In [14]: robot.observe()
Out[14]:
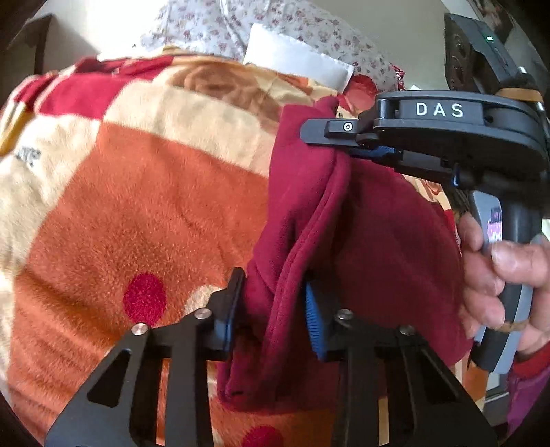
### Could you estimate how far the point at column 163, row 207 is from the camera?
about 13.4 cm

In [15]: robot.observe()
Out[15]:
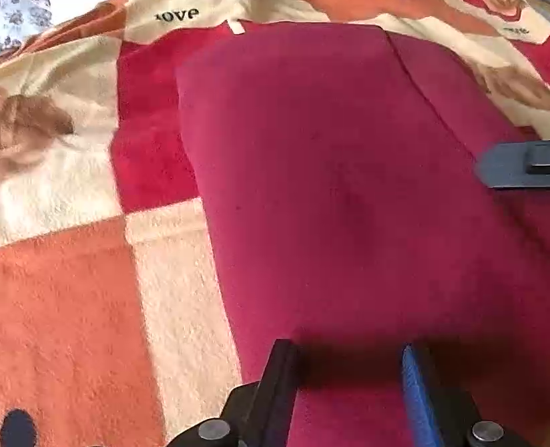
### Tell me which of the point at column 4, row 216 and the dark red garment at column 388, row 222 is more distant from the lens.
the point at column 4, row 216

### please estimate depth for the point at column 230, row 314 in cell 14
about 8.2 cm

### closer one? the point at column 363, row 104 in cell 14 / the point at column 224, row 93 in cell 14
the point at column 224, row 93 in cell 14

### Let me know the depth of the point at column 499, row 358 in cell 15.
about 12.2 cm

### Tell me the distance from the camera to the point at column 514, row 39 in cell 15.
about 47.3 cm

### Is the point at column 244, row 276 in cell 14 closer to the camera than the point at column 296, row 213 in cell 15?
yes

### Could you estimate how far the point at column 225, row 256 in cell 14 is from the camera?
about 14.3 cm

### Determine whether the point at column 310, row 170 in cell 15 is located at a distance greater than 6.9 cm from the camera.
yes

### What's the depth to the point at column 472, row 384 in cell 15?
about 12.0 cm

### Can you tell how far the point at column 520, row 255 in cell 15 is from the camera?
about 13.4 cm

